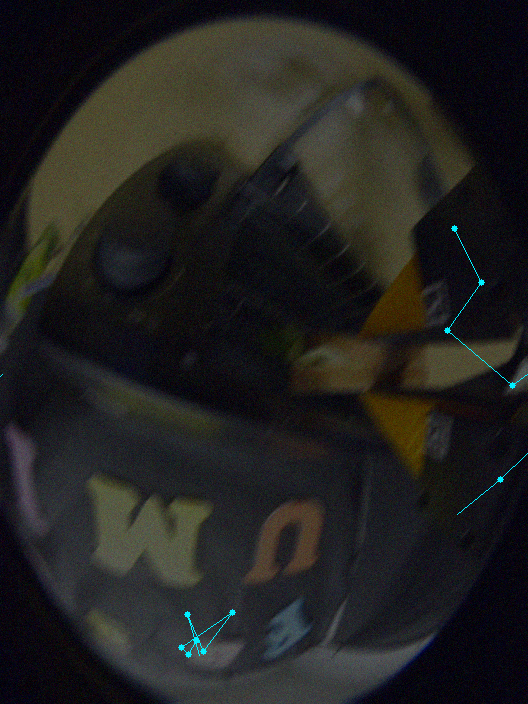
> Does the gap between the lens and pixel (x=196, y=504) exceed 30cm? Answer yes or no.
yes
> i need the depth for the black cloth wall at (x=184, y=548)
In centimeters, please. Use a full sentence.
From the viewpoint of this photo, the black cloth wall at (x=184, y=548) is 40.7cm away.
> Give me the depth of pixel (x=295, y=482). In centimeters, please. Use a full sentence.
The camera sees pixel (x=295, y=482) at a depth of 59.5cm.
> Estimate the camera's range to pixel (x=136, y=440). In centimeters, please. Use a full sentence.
The distance from the camera to pixel (x=136, y=440) comes out to 42.2cm.
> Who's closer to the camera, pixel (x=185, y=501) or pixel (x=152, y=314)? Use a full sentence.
Between pixel (x=185, y=501) and pixel (x=152, y=314), the one that comes first in depth is pixel (x=152, y=314).
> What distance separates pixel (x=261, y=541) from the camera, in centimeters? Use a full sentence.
Pixel (x=261, y=541) has a depth from the camera of 50.5cm.
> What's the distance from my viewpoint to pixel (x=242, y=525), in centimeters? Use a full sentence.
The depth of pixel (x=242, y=525) is 49.5cm.
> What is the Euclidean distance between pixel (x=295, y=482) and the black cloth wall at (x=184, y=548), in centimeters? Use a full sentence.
The straight-line distance between pixel (x=295, y=482) and the black cloth wall at (x=184, y=548) is 41.1cm.
